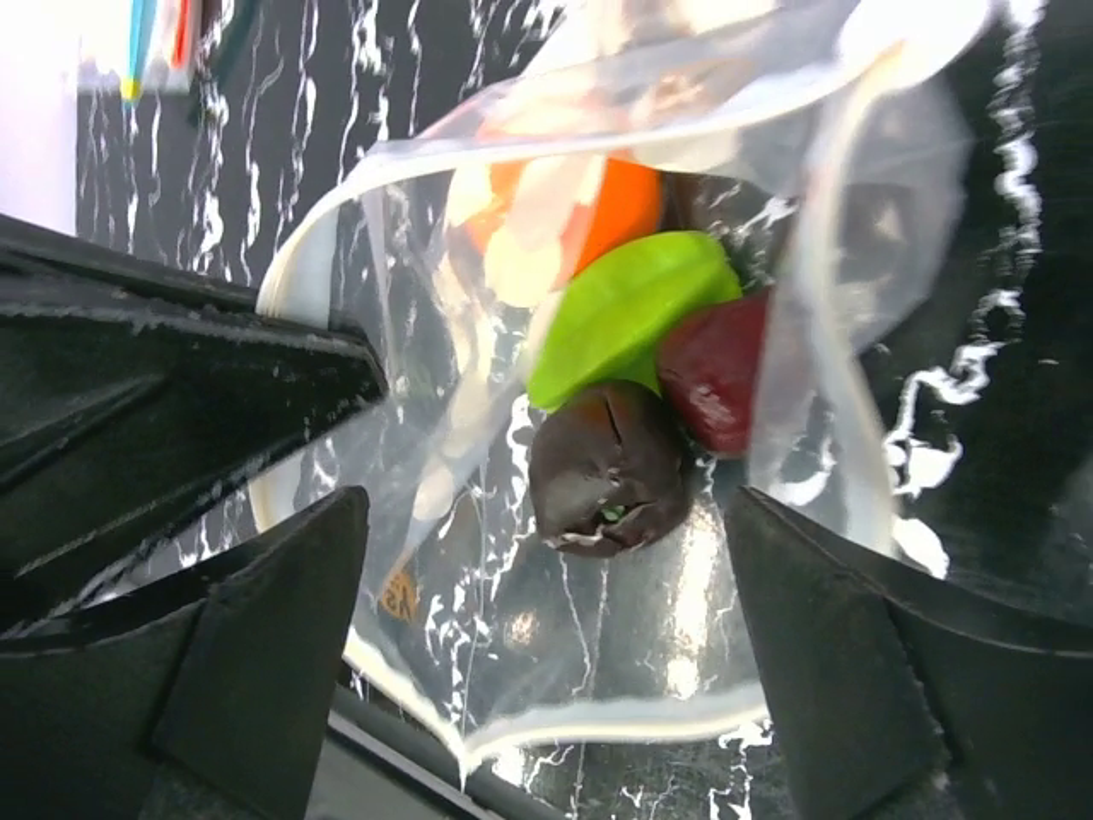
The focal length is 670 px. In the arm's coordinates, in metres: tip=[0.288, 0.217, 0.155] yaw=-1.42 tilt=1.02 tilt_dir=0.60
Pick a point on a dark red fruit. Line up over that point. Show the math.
Dark red fruit: pixel (707, 359)
Spot straight below the gripper: (755, 467)
Error right in the picture ≈ 0.004 m
Error up in the picture ≈ 0.038 m
Picture right, in the arm's axes = (cos(yaw), sin(yaw)) = (cos(-1.42), sin(-1.42)) = (0.150, -0.989)
Picture up, in the arm's axes = (-sin(yaw), cos(yaw)) = (0.989, 0.150)
Move = error right · picture right + error up · picture up = 0.004 · (0.150, -0.989) + 0.038 · (0.989, 0.150) = (0.038, 0.002) m
New position = tip + move = (0.288, 0.217) + (0.038, 0.002) = (0.326, 0.219) m
Length of the move = √(0.038² + 0.002²) = 0.038 m
Lined up already (within 0.02 m)? 0.038 ≥ 0.02, so no
